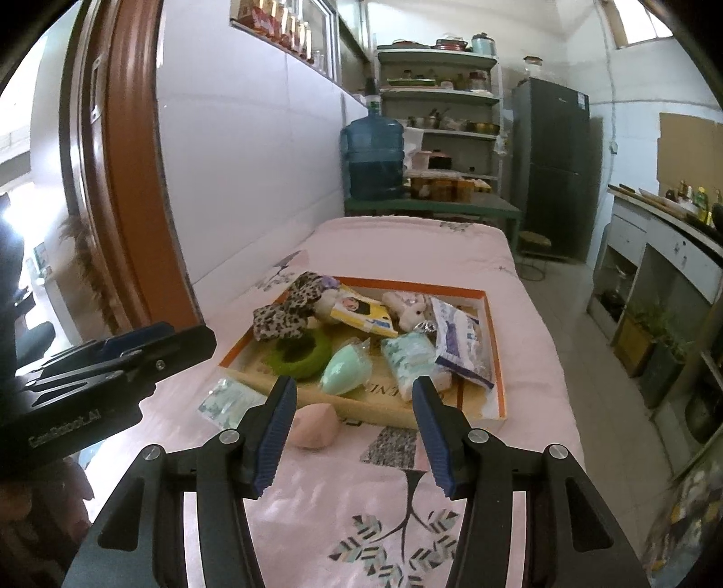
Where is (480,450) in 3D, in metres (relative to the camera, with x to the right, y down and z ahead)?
(0.036, 0.041, 0.068)

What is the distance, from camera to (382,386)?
11.43 inches

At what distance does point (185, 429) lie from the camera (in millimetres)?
239

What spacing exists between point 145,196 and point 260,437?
36.5 centimetres

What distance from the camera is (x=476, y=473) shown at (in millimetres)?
64

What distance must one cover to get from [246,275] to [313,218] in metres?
0.413

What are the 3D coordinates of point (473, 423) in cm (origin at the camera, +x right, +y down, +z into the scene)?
(10.1, 9.9, 21.4)

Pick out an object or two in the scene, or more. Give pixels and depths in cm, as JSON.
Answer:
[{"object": "pink bedcover", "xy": [316, 488], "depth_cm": 19.6}, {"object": "tray", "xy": [492, 362], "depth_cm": 28.8}]

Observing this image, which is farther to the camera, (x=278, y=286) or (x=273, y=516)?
(x=278, y=286)

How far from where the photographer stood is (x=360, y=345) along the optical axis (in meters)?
0.291

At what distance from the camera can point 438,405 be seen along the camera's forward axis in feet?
0.311

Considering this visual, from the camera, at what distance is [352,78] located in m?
1.618

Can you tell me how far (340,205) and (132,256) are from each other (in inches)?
38.96

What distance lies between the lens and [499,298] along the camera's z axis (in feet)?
1.422

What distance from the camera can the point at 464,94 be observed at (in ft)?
5.201

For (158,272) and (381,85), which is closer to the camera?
(158,272)

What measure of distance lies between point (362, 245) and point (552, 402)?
1.738ft

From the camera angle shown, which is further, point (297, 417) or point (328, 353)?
point (328, 353)
